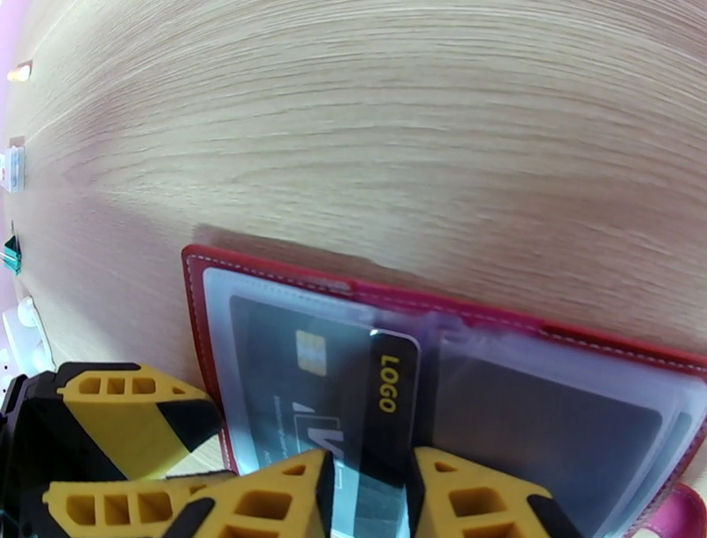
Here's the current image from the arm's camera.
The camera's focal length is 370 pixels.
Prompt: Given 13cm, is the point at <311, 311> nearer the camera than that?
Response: yes

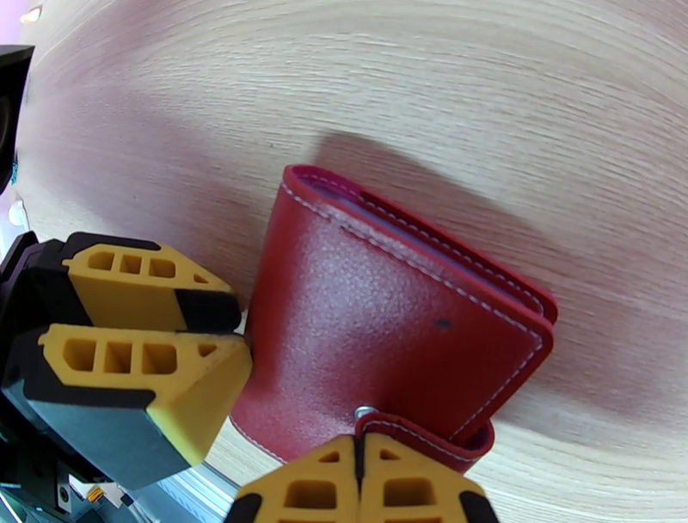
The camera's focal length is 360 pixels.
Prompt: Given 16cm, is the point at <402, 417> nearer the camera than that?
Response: yes

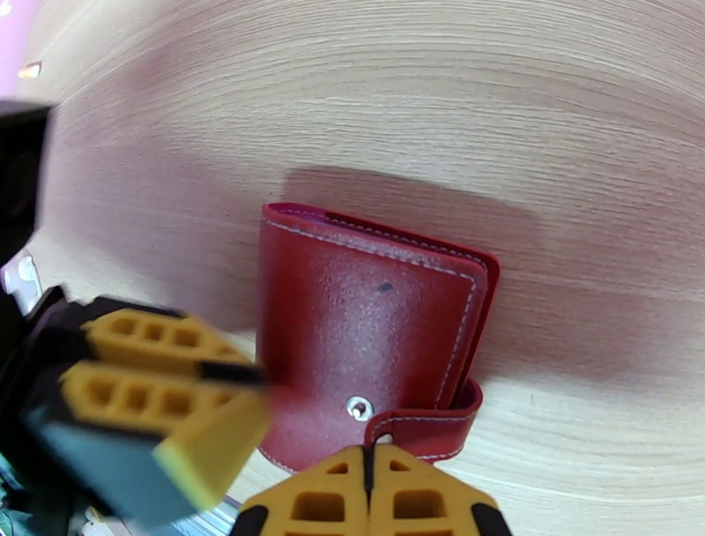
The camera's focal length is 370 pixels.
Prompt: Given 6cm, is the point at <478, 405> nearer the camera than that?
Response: no

